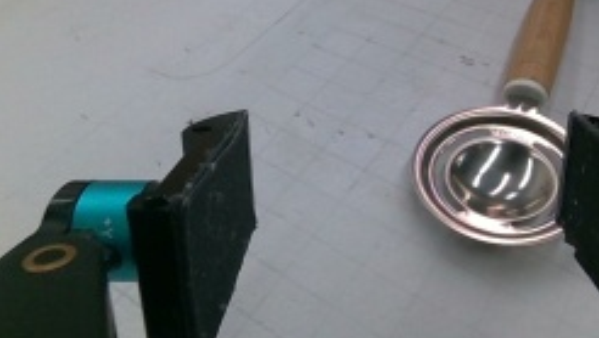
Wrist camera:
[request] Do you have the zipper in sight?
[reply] no
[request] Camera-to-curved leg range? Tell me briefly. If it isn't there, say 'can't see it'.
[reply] can't see it
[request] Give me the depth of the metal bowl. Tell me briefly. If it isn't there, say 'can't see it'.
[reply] The metal bowl sits about 215 mm away.
